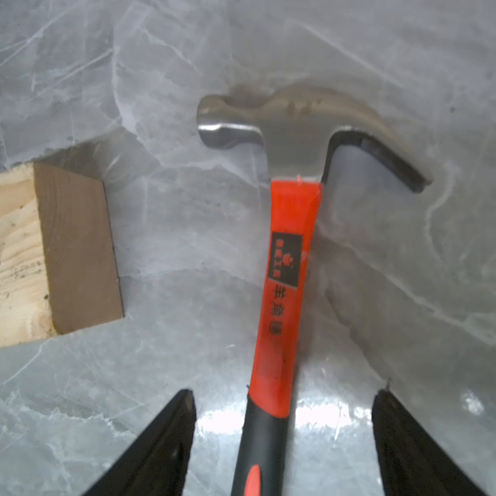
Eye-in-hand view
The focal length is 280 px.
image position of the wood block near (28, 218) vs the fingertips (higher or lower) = Higher.
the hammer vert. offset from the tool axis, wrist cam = Up: 0.080 meters.
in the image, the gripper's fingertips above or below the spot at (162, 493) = Above.
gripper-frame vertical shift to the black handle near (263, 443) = Down: 0.043 meters.
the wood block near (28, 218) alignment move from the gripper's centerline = Left: 0.120 meters / up: 0.041 meters.
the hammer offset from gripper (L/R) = Right: 0.010 meters.
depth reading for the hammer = 0.123 meters.
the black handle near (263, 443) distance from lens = 0.127 meters.
